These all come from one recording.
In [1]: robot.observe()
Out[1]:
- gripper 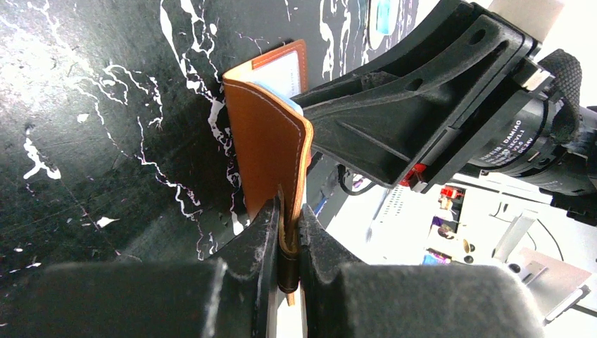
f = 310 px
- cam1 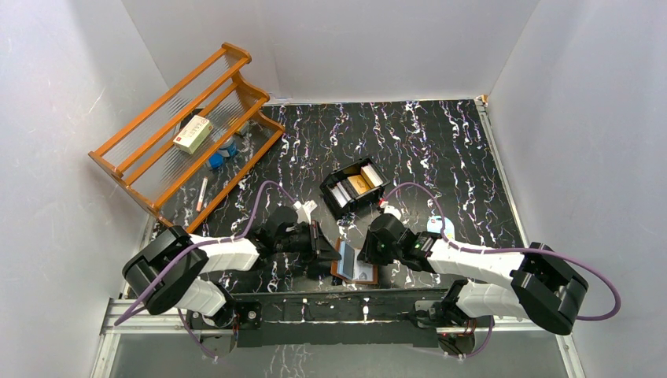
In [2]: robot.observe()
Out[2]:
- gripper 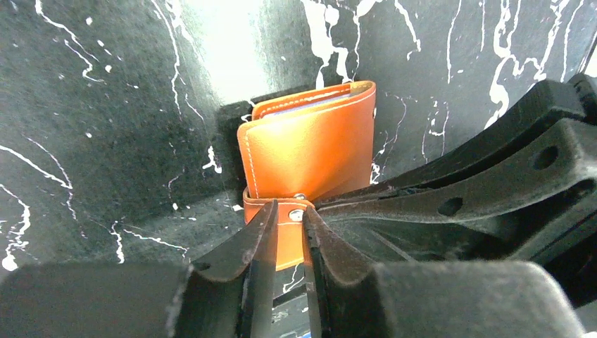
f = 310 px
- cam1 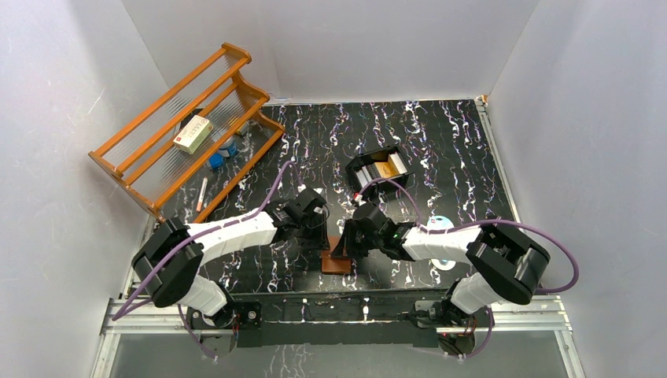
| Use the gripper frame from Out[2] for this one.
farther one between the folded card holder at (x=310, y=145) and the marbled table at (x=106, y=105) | The folded card holder. |
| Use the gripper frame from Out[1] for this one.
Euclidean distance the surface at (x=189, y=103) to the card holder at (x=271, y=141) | 4.4 cm. |
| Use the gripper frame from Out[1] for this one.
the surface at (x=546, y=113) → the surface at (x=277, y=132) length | 15.4 cm. |
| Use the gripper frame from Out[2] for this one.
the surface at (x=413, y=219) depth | 12.2 cm. |
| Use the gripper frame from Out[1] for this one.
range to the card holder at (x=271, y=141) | 14.1 cm. |
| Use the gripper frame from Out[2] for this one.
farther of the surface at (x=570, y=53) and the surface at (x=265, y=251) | The surface at (x=570, y=53). |
